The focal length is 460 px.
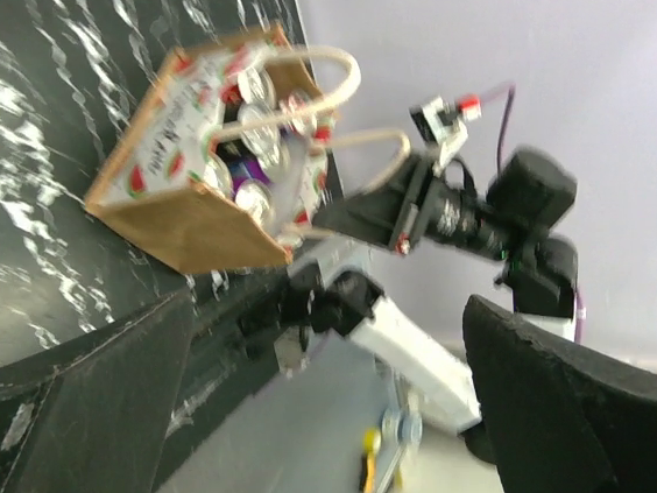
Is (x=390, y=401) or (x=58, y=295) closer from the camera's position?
(x=58, y=295)

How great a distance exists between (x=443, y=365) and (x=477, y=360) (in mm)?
492

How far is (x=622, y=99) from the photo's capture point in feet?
2.045

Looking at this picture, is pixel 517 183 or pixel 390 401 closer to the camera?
pixel 517 183

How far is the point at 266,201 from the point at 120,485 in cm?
40.4

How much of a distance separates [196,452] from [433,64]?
65.2 centimetres

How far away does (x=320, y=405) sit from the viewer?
2.551ft

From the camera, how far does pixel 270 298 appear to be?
2.121ft

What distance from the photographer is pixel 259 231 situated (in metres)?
0.418

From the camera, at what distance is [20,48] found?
38.7 cm

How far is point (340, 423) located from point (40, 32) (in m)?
0.726

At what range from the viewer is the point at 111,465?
0.316 ft

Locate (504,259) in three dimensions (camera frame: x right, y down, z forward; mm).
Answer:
(184, 13, 473)

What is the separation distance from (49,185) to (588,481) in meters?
0.452

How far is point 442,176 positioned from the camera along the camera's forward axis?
0.455m

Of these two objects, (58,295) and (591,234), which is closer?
(58,295)

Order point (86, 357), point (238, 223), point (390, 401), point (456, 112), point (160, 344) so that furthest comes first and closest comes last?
point (390, 401)
point (456, 112)
point (238, 223)
point (160, 344)
point (86, 357)

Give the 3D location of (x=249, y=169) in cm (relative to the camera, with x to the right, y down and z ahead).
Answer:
(-7.9, -7.7, 46.0)

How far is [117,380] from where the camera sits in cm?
9.8

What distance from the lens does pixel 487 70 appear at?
0.690 meters

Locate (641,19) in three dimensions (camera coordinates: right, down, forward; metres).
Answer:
(0.407, -0.296, 0.581)

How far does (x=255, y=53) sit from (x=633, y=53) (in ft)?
1.683

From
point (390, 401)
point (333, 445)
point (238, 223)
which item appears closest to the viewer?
point (238, 223)
